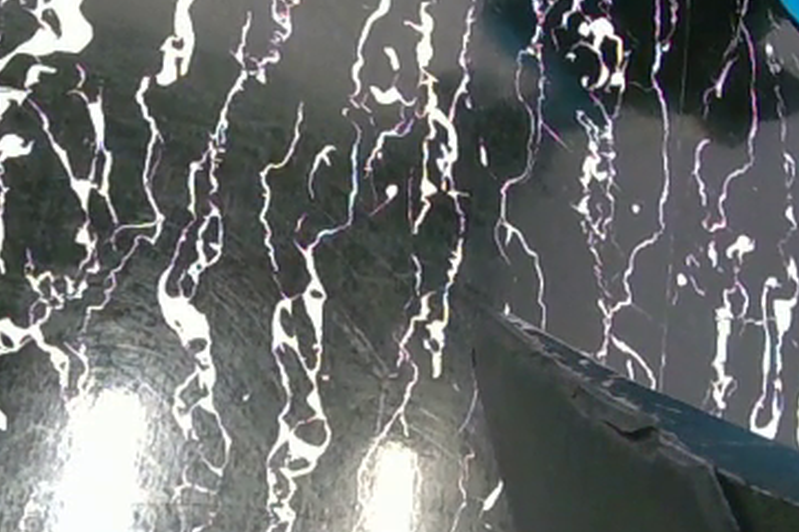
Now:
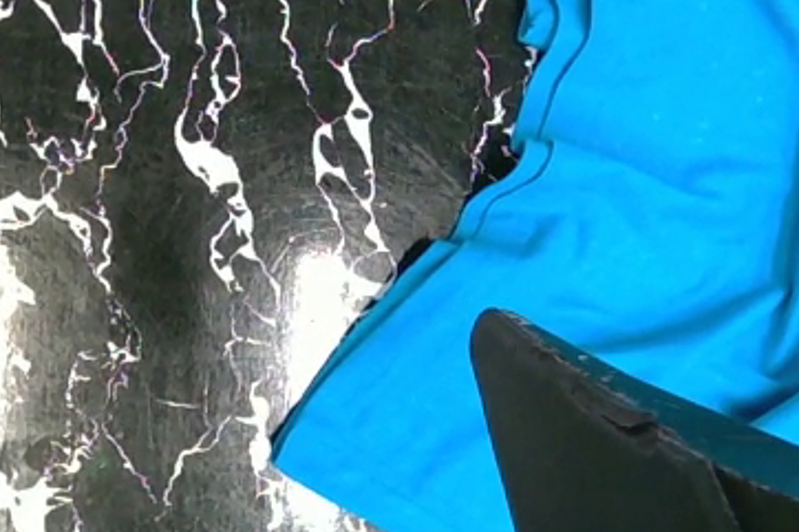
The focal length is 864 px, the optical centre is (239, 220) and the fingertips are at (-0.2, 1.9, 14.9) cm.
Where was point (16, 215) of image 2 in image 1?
[2, 340]
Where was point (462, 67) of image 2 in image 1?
[400, 267]
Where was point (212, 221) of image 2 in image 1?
[180, 372]
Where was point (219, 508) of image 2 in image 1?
out of view
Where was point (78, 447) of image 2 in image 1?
out of view
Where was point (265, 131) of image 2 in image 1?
[236, 297]
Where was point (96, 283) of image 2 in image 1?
[66, 416]
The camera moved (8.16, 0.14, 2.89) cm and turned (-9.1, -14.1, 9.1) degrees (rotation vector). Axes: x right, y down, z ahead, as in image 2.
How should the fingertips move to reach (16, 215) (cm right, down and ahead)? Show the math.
In image 1: (2, 340)
Lens distortion: small
Without the rotation = (2, 340) rotated by (9.1, 14.1, -9.1) degrees = (231, 218)
Shift in x = 231 - 16 = 215 px
Pixels from centre = 231 - 239 = -8 px
Depth = (focal length * move right - pixels from centre * move ahead) / shift = (864 * 8.16 - (-8) * 2.89) / 215 = (7050.24 - (-23.12)) / 215 = 7073.36 / 215 = 32.9 cm
Right of the camera = (x - centre x) * depth / focal length = (16 - 239) * 32.9 / 864 = -8.5 cm
Down from the camera = (y - centre y) * depth / focal length = (215 - 220) * 32.9 / 864 = -0.2 cm
Offset = (right, down, depth) - fingertips = (-8.5, -0.2, 32.9) - (-0.2, 1.9, 14.9) = (-8.3, -2.1, 18.0) cm
Would the fingertips close on that exact spot? no
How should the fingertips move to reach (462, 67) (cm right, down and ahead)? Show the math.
In image 1: (400, 267)
Lens distortion: small
Without the rotation = (400, 267) rotated by (9.1, 14.1, -9.1) degrees = (632, 81)
Shift in x = 632 - 462 = 170 px
Pixels from centre = 632 - 239 = 393 px
Depth = (focal length * move right - pixels from centre * move ahead) / shift = (864 * 8.16 - 393 * 2.89) / 170 = (7050.24 - 1135.77) / 170 = 5914.47 / 170 = 34.8 cm
Right of the camera = (x - centre x) * depth / focal length = (462 - 239) * 34.8 / 864 = 9.0 cm
Down from the camera = (y - centre y) * depth / focal length = (67 - 220) * 34.8 / 864 = -6.2 cm
Offset = (right, down, depth) - fingertips = (9.0, -6.2, 34.8) - (-0.2, 1.9, 14.9) = (9.2, -8.1, 19.9) cm
Would the fingertips close on that exact spot? no
